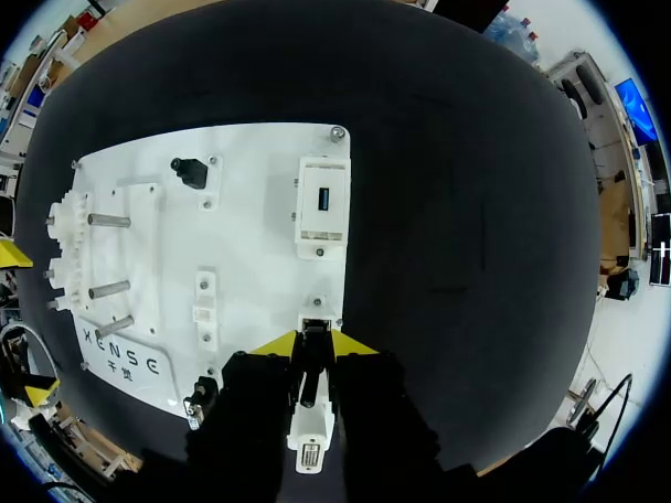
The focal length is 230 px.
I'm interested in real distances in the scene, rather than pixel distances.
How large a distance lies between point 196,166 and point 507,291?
10.09 inches

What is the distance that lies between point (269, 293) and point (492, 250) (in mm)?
177

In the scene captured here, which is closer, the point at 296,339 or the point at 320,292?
the point at 296,339

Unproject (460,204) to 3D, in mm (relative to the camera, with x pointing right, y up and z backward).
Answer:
(97, 36, -159)

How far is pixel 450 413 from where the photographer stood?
0.170 metres

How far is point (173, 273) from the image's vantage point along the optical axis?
0.451 feet

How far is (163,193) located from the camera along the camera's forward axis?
13.4 centimetres

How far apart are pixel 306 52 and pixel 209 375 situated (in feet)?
0.905

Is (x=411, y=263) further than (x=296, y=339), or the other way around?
(x=411, y=263)

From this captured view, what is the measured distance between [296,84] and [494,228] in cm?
19.8

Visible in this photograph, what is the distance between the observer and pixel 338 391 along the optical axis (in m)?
0.061

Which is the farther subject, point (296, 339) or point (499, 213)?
point (499, 213)

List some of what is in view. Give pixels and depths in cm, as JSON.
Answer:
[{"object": "board", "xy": [255, 244], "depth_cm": 14.2}, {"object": "black Ethernet plug", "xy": [311, 371], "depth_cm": 9.1}, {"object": "small socket", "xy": [316, 321], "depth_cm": 13.6}]

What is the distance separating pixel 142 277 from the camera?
5.19 inches

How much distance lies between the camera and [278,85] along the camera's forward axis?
144mm

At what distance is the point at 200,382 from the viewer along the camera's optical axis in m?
0.127

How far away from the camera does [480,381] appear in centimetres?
17.1

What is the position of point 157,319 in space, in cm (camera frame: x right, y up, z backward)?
(-13.6, -5.3, -13.5)
